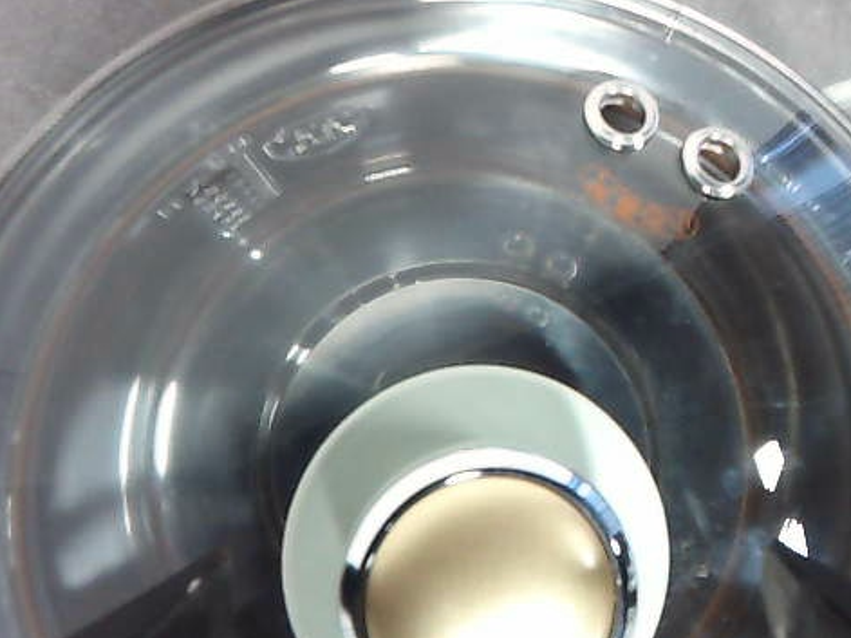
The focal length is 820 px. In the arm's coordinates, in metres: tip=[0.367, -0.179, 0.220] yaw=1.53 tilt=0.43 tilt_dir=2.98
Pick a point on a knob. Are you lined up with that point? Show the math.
Knob: pixel (490, 599)
Where the gripper would land: (508, 569)
Error right in the image ≈ -0.002 m
Error up in the image ≈ -0.004 m
Image right, in the arm's axes = (cos(yaw), sin(yaw)) = (cos(1.53), sin(1.53)) = (0.041, 0.999)
Image up, in the arm's axes = (-sin(yaw), cos(yaw)) = (-0.999, 0.041)
Move = error right × image right + error up × image up = -0.002 × (0.041, 0.999) + (-0.004) × (-0.999, 0.041) = (0.004, -0.002) m
Target = tip + move = (0.367, -0.179) + (0.004, -0.002) = (0.371, -0.181) m
Distance to move = √(0.004² + (-0.002)²) = 0.004 m
Lined up (within 0.02 m)? 0.004 < 0.02, so yes
